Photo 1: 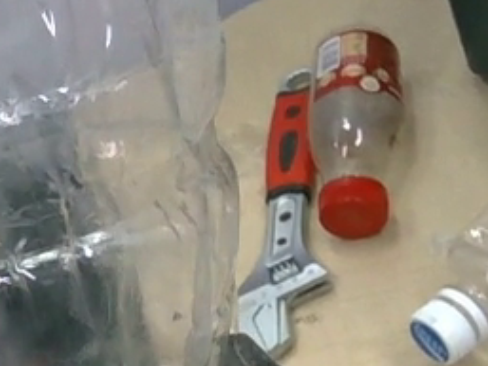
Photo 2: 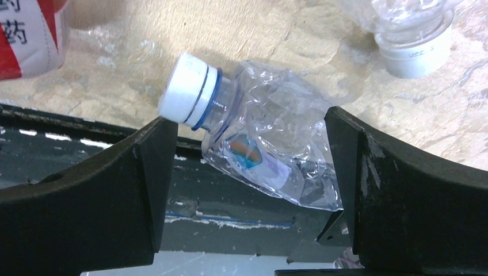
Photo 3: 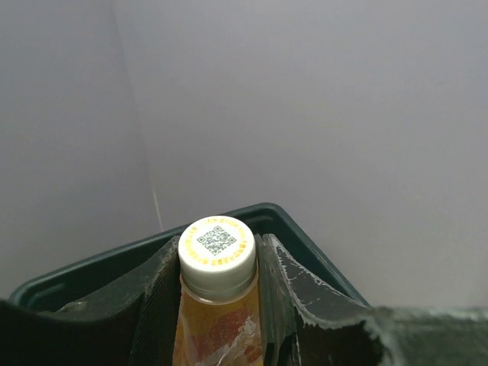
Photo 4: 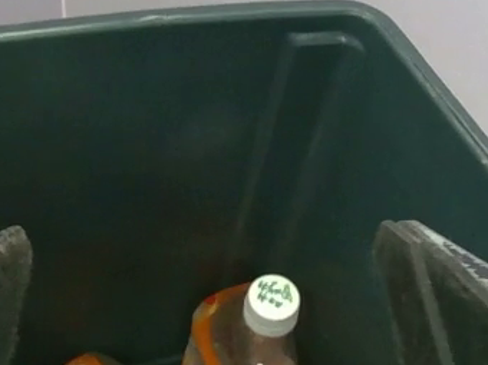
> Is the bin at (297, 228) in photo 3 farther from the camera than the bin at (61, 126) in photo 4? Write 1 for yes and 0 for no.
1
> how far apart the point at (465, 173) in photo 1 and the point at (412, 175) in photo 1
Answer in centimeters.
2.9 cm
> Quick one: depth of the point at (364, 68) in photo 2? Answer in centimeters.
15.7 cm
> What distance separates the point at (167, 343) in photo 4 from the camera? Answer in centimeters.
47.4 cm
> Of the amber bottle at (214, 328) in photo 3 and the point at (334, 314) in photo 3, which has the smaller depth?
the point at (334, 314) in photo 3
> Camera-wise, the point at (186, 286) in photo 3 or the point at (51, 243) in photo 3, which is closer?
the point at (186, 286) in photo 3
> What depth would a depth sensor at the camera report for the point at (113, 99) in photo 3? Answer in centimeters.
53.8 cm
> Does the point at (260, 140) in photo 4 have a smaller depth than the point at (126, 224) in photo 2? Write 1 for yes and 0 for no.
0
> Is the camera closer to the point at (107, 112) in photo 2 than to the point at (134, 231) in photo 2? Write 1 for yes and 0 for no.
0
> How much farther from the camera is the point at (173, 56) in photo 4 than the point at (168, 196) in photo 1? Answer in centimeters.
15.8 cm
